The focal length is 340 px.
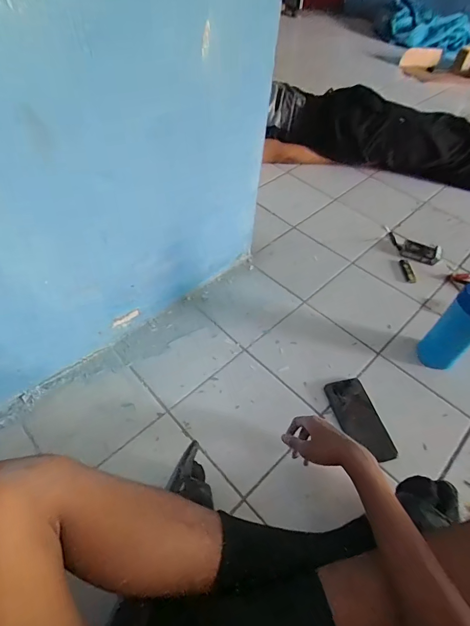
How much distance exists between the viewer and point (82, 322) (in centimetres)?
66.2

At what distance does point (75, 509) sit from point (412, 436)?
0.55 metres

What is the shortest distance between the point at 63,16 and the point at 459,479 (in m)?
0.85

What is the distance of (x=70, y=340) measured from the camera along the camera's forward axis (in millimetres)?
668

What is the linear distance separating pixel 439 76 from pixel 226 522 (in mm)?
2393

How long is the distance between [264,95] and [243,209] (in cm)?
23.1

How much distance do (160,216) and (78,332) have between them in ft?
0.91

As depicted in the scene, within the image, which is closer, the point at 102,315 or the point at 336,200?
the point at 102,315

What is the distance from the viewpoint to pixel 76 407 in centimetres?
64.7

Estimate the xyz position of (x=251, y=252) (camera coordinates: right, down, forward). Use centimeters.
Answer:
(4.4, -16.0, 91.6)

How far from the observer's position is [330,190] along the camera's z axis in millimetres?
1120

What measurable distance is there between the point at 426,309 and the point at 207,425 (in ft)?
1.92

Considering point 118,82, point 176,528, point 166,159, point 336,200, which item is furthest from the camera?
point 336,200

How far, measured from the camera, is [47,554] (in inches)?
13.33

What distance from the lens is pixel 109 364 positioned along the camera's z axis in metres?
0.71

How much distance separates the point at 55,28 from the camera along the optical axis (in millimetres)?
360

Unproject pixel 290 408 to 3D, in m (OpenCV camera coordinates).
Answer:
(0.104, 0.180, 0.646)

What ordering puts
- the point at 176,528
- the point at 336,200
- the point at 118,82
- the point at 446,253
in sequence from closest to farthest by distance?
the point at 176,528
the point at 118,82
the point at 446,253
the point at 336,200

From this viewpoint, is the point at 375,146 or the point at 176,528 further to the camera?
the point at 375,146

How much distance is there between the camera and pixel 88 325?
0.67 m

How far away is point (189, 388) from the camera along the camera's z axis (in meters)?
0.67

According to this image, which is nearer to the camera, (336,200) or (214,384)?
(214,384)

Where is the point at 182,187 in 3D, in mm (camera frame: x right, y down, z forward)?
(-102, -242, 664)
